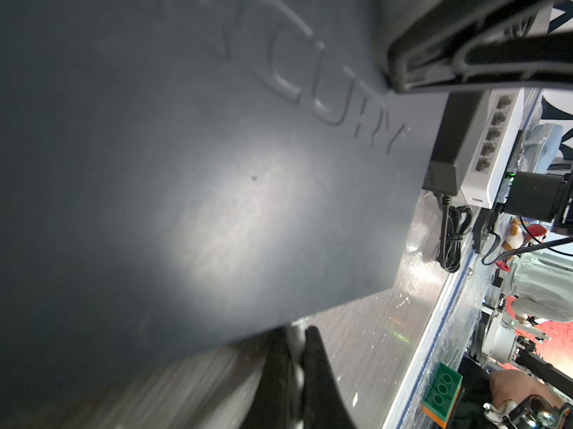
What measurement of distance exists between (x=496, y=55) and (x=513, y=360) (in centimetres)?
114.9

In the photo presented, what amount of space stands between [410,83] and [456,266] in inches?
8.96

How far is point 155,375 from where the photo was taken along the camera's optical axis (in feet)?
0.217

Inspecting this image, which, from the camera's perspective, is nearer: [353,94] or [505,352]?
[353,94]

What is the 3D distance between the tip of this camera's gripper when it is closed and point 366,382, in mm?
127

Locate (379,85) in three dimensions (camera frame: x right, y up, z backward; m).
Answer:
(0.024, 0.032, -0.061)

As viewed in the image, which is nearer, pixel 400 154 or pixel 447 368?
pixel 400 154

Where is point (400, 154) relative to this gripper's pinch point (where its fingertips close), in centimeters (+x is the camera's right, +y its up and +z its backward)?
(3.6, 6.6, 1.7)

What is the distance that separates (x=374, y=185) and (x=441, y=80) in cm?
3.1

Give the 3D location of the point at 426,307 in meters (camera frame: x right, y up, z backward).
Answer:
(0.151, -0.094, -0.258)

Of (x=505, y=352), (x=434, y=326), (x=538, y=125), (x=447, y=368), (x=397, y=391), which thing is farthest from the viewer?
(x=505, y=352)

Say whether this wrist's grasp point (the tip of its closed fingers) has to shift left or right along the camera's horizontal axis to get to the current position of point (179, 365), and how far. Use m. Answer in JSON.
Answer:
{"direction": "left", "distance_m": 0.032}

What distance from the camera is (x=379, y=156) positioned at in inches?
2.75

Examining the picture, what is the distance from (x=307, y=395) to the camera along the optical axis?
2.66 inches

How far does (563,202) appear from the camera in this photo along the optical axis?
0.978 feet

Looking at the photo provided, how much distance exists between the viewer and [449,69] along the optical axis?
58mm

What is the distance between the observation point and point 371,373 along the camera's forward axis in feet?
0.612

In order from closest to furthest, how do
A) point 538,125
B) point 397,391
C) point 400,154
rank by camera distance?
point 400,154 → point 397,391 → point 538,125

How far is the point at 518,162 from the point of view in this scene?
38.5cm

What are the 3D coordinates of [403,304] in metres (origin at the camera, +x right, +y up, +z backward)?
(0.099, -0.071, -0.201)

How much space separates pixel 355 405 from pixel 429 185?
0.155 m

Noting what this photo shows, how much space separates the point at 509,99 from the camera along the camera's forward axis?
215 mm

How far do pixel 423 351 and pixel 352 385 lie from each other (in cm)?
18.2

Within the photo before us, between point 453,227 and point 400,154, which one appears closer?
point 400,154

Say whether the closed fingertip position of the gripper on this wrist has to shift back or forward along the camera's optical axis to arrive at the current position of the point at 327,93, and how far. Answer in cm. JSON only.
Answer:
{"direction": "back", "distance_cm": 4.5}

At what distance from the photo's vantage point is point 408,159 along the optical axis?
0.084 metres

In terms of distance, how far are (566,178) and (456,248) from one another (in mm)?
239
